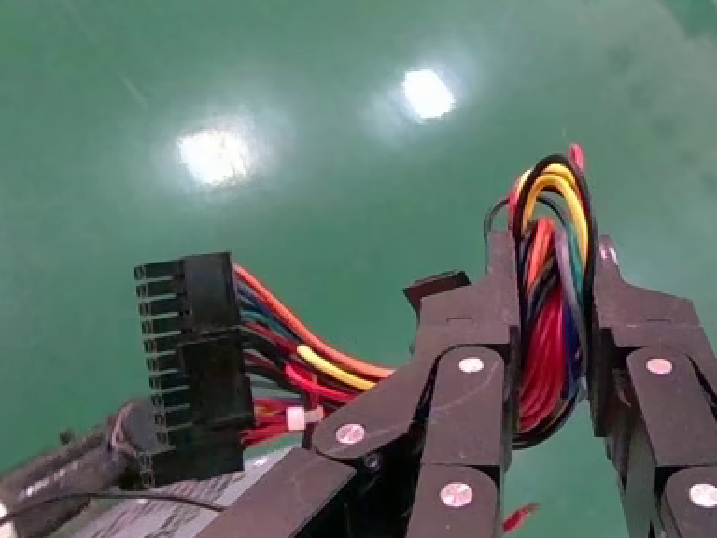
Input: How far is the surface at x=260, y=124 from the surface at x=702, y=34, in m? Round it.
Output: 3.1 m.
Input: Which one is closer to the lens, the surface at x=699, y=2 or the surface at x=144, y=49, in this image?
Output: The surface at x=144, y=49.
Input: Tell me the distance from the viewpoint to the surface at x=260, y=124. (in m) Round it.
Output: 1.8 m.
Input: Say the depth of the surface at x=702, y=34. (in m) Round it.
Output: 4.0 m.
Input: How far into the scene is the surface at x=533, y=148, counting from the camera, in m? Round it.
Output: 2.4 m.
